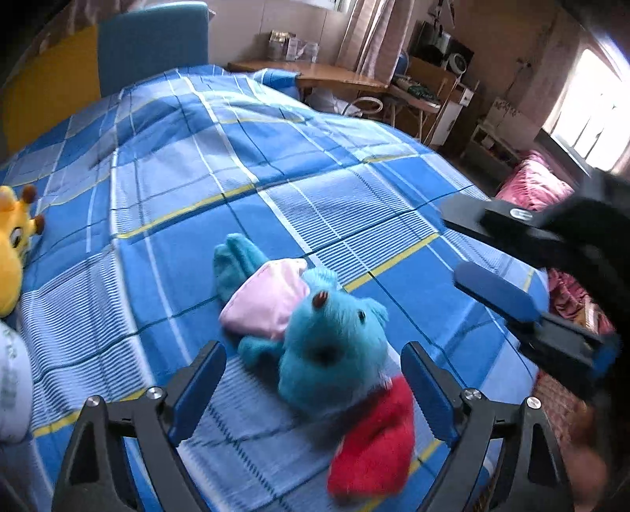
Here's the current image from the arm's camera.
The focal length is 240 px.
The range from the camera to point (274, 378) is 0.155 m.
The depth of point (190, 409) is 0.070 m.
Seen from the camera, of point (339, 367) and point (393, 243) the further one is point (393, 243).
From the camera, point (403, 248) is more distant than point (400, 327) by 0.056 m.
